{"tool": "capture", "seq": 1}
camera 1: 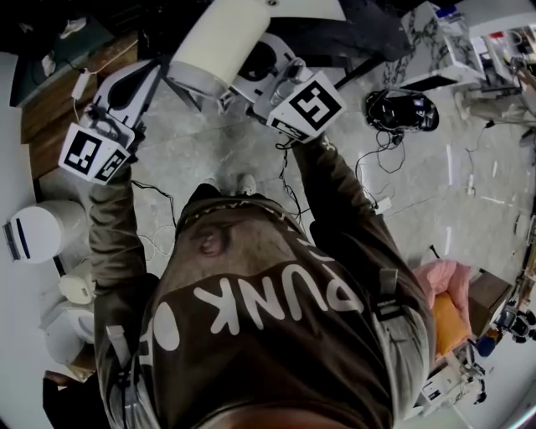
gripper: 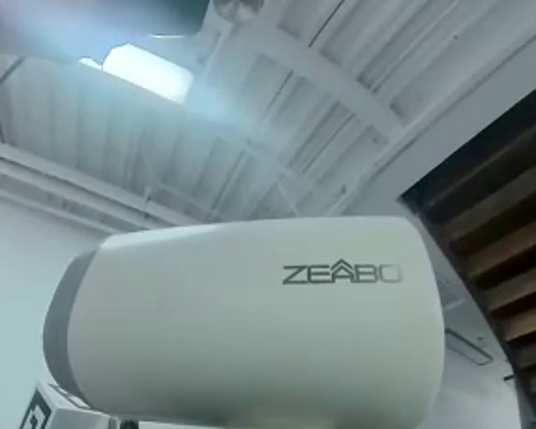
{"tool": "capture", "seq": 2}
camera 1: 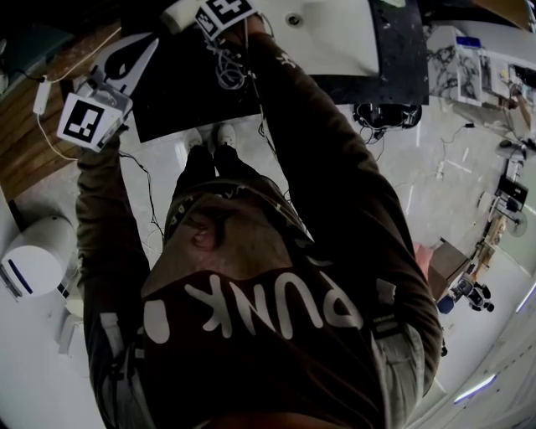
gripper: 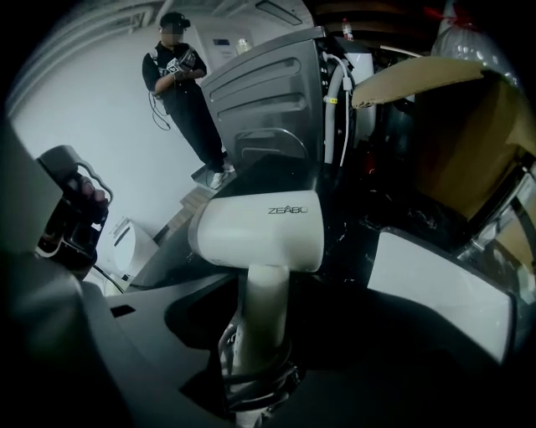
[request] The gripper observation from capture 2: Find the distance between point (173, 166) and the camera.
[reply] I'd estimate 1.23 metres.
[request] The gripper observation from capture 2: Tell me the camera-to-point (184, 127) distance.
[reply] Roughly 0.75 metres.
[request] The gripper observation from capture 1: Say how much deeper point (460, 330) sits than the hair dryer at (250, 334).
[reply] 2.60 metres behind.
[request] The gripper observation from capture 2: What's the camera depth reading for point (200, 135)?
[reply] Its depth is about 0.85 metres.
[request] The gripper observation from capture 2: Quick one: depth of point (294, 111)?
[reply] I'd estimate 0.29 metres.
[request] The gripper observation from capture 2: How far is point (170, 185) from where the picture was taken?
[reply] Around 1.27 metres.
